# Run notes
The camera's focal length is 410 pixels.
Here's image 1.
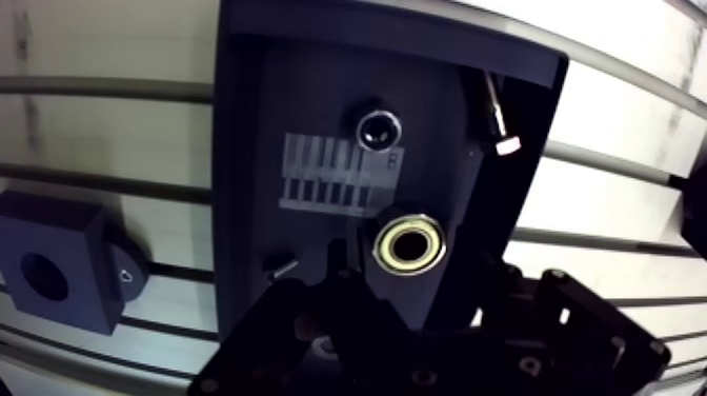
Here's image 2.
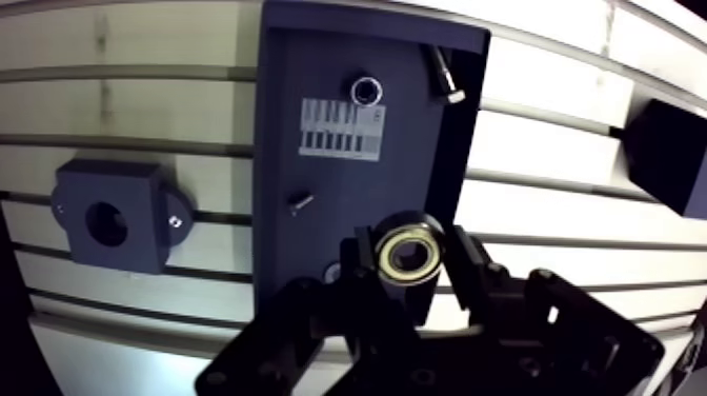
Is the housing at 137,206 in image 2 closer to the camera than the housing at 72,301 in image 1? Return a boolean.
false

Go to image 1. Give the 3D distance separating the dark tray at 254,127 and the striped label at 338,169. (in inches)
1.6

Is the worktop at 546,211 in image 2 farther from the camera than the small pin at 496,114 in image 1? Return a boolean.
true

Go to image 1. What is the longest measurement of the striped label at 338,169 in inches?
2.0

